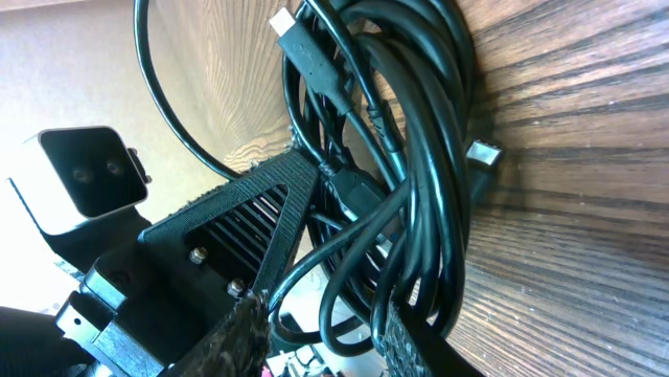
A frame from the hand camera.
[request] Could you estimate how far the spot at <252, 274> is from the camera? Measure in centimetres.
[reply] 14.8
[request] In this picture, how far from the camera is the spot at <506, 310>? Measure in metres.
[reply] 0.113
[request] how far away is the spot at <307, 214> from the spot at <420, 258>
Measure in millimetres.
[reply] 62
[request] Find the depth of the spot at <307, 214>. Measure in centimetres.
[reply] 14.3
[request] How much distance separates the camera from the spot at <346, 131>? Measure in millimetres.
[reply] 165
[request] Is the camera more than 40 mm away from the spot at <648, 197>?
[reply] Yes
